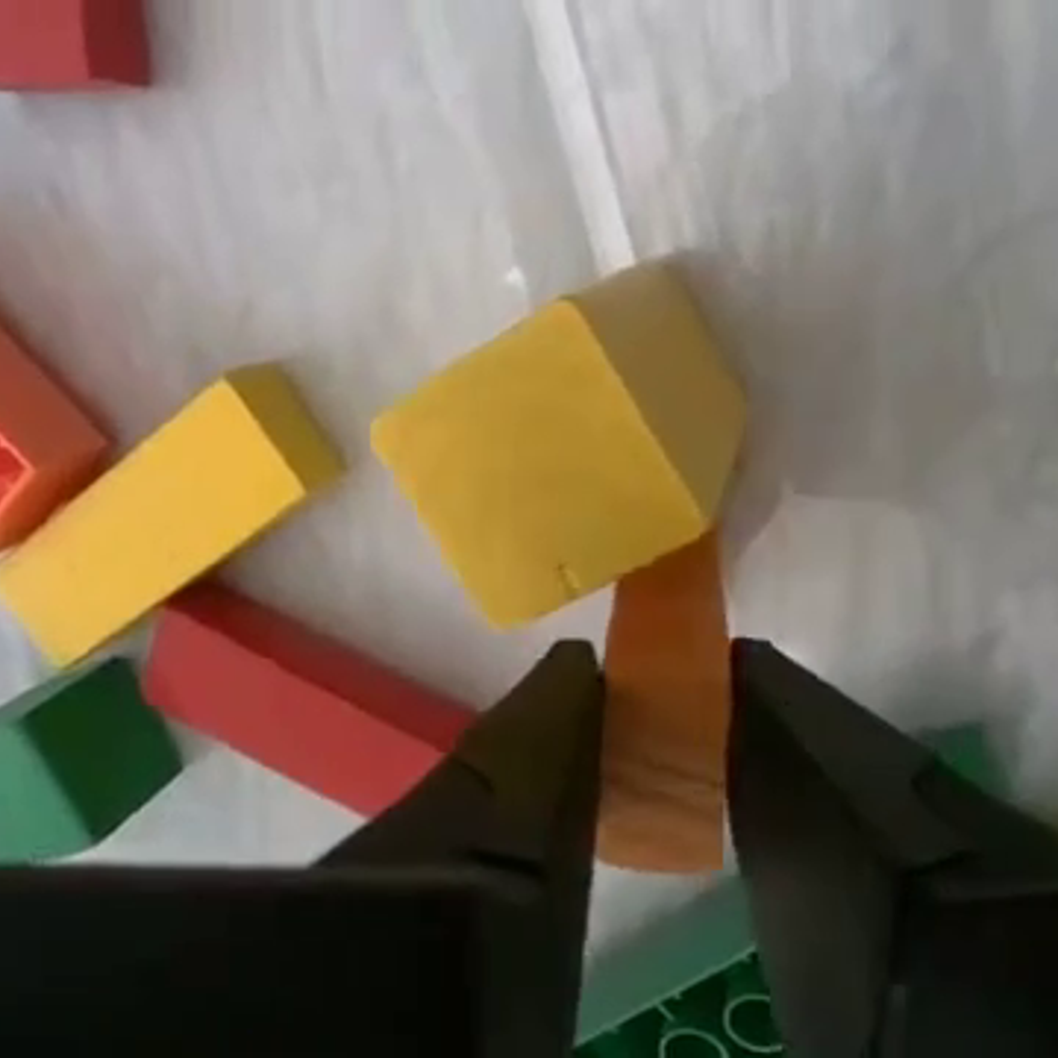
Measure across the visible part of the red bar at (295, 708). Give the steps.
Physical size ~ 2.8 cm
Endpoints: (267, 765), (330, 639)
Size in pixels = sqrt((330 - 267)**2 + (765 - 639)**2) = 141 px
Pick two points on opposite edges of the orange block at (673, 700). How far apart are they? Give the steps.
Physical size ~ 1.2 cm
Endpoints: (606, 698), (729, 703)
Size in pixels = sqrt((729 - 606)**2 + (703 - 698)**2) = 123 px
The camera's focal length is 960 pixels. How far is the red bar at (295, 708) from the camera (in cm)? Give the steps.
Distance = focal length * physical size / size in pixels = 960 * 2.8 / 141 = 19.1 cm
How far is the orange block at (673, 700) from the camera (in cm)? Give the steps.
Distance = focal length * physical size / size in pixels = 960 * 1.2 / 123 = 9.4 cm
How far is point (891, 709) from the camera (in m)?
0.164
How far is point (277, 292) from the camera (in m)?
0.170
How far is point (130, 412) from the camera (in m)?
0.187
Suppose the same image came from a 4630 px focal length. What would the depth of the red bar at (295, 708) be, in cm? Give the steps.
Distance = focal length * physical size / size in pixels = 4630 * 2.8 / 141 = 91.9 cm
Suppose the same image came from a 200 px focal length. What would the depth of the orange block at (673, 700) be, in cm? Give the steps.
Distance = focal length * physical size / size in pixels = 200 * 1.2 / 123 = 2.0 cm
